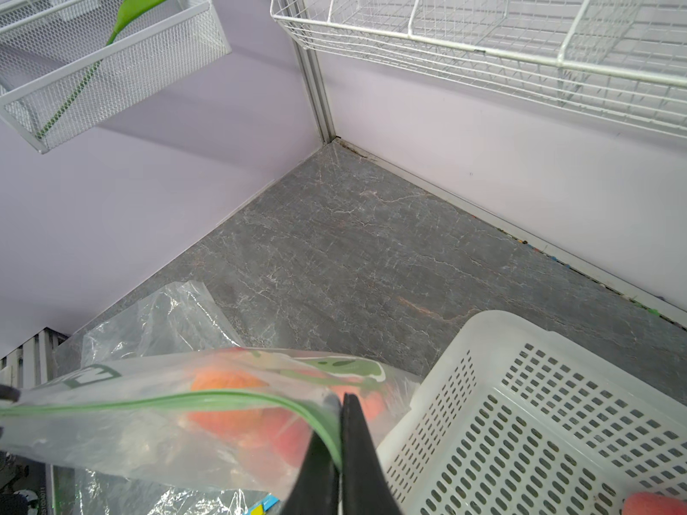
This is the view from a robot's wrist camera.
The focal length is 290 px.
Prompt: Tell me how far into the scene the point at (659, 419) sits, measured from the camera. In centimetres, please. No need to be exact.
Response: ~23cm

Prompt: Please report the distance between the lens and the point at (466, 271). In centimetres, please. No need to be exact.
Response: ~45cm

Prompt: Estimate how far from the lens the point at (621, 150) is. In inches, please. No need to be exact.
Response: ~12in

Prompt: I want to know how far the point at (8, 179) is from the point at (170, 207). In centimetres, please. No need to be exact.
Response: ~22cm

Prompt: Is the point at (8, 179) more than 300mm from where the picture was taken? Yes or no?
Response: yes

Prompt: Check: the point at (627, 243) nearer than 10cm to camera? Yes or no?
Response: no

